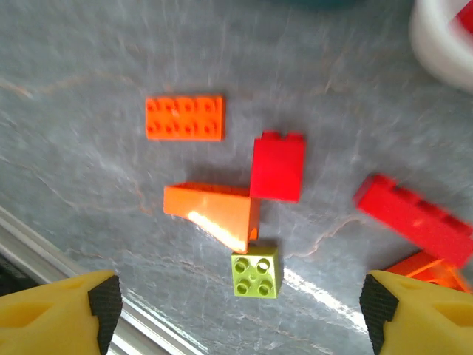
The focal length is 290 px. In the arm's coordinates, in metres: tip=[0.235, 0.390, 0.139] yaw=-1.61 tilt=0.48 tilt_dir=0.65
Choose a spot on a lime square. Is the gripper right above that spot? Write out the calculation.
Lime square: pixel (256, 271)
Where the gripper would land: (293, 208)
Offset right in the picture ≈ -0.022 m
Offset up in the picture ≈ -0.043 m
Picture right, in the arm's axes = (cos(yaw), sin(yaw)) = (cos(-1.61), sin(-1.61)) = (-0.039, -0.999)
Picture up, in the arm's axes = (-sin(yaw), cos(yaw)) = (0.999, -0.039)
Move = offset right · picture right + offset up · picture up = -0.022 · (-0.039, -0.999) + (-0.043) · (0.999, -0.039) = (-0.042, 0.024) m
Target = tip + move = (0.235, 0.390) + (-0.042, 0.024) = (0.193, 0.414) m
Distance to move = √((-0.042)² + 0.024²) = 0.048 m
Lined up (within 0.02 m)? 0.048 ≥ 0.02, so no
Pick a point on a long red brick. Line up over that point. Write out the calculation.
Long red brick: pixel (414, 218)
Where the gripper would land: (293, 208)
Offset right in the picture ≈ 0.072 m
Offset up in the picture ≈ 0.004 m
Picture right, in the arm's axes = (cos(yaw), sin(yaw)) = (cos(-1.61), sin(-1.61)) = (-0.039, -0.999)
Picture up, in the arm's axes = (-sin(yaw), cos(yaw)) = (0.999, -0.039)
Move = offset right · picture right + offset up · picture up = 0.072 · (-0.039, -0.999) + 0.004 · (0.999, -0.039) = (0.001, -0.072) m
Target = tip + move = (0.235, 0.390) + (0.001, -0.072) = (0.236, 0.318) m
Distance to move = √(0.001² + (-0.072)²) = 0.072 m
Lined up before the move (within 0.02 m)? 0.072 ≥ 0.02, so no
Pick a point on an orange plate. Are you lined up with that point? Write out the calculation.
Orange plate: pixel (185, 118)
Where the gripper would land: (293, 208)
Offset right in the picture ≈ -0.080 m
Offset up in the picture ≈ 0.066 m
Picture right, in the arm's axes = (cos(yaw), sin(yaw)) = (cos(-1.61), sin(-1.61)) = (-0.039, -0.999)
Picture up, in the arm's axes = (-sin(yaw), cos(yaw)) = (0.999, -0.039)
Move = offset right · picture right + offset up · picture up = -0.080 · (-0.039, -0.999) + 0.066 · (0.999, -0.039) = (0.069, 0.077) m
Target = tip + move = (0.235, 0.390) + (0.069, 0.077) = (0.304, 0.467) m
Distance to move = √(0.069² + 0.077²) = 0.103 m
Lined up (within 0.02 m)? 0.103 ≥ 0.02, so no
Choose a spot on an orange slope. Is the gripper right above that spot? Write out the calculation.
Orange slope: pixel (214, 211)
Where the gripper would land: (293, 208)
Offset right in the picture ≈ -0.048 m
Offset up in the picture ≈ 0.002 m
Picture right, in the arm's axes = (cos(yaw), sin(yaw)) = (cos(-1.61), sin(-1.61)) = (-0.039, -0.999)
Picture up, in the arm's axes = (-sin(yaw), cos(yaw)) = (0.999, -0.039)
Move = offset right · picture right + offset up · picture up = -0.048 · (-0.039, -0.999) + 0.002 · (0.999, -0.039) = (0.004, 0.048) m
Target = tip + move = (0.235, 0.390) + (0.004, 0.048) = (0.239, 0.438) m
Distance to move = √(0.004² + 0.048²) = 0.048 m
Lined up (within 0.02 m)? 0.048 ≥ 0.02, so no
